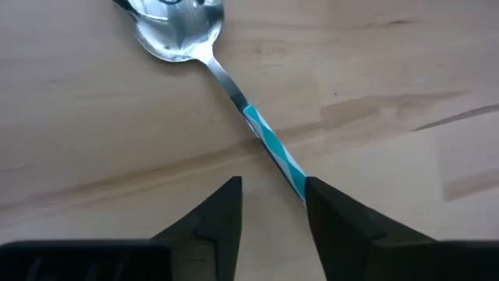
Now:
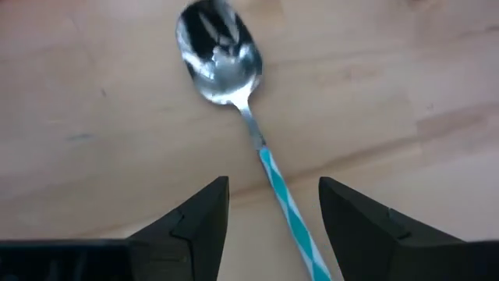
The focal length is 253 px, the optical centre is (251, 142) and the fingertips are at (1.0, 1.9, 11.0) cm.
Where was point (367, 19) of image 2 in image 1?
out of view
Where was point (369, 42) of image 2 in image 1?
[284, 15]
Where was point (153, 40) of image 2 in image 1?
out of view
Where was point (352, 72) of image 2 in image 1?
[265, 46]
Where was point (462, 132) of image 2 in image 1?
[360, 123]
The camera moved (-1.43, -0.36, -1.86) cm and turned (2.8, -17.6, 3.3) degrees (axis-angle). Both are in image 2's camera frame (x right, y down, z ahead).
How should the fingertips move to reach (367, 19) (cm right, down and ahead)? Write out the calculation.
Match in image 1: out of view, so can't triangulate
Estimated depth ≈ 12.4 cm
Right of the camera = (x − centre x) × depth ÷ focal length = (367 − 251) × 12.4 ÷ 253 = 5.7 cm
Down from the camera = (y − centre y) × depth ÷ focal length = (19 − 142) × 12.4 ÷ 253 = -6.0 cm
From the fingertips = (right, down, depth) − fingertips = (5.7, -6.0, 12.4) − (1.0, 1.9, 11.0) = (4.7, -7.9, 1.4) cm
Between the fingers? no
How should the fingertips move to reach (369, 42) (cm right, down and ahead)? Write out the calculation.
Match in image 1: (284, 15)
Lens distortion: small
Without the rotation = (284, 15) rotated by (-2.8, 17.6, -3.3) degrees = (359, 16)
Disparity in y = 16 − 42 = -26 px
Pixels from centre = 16 − 142 = -126 px
Depth = (focal length × move down − pixels from centre × move ahead) ÷ disparity = (253 × (-0.36) − (-126) × (-1.86)) ÷ (-26) = (-91.08 − 234.36) ÷ (-26) = -325.44 ÷ (-26) = 12.5 cm
Right of the camera = (x − centre x) × depth ÷ focal length = (369 − 251) × 12.5 ÷ 253 = 5.8 cm
Down from the camera = (y − centre y) × depth ÷ focal length = (42 − 142) × 12.5 ÷ 253 = -4.9 cm
From the fingertips = (right, down, depth) − fingertips = (5.8, -4.9, 12.5) − (1.0, 1.9, 11.0) = (4.8, -6.8, 1.5) cm
Between the fingers? no
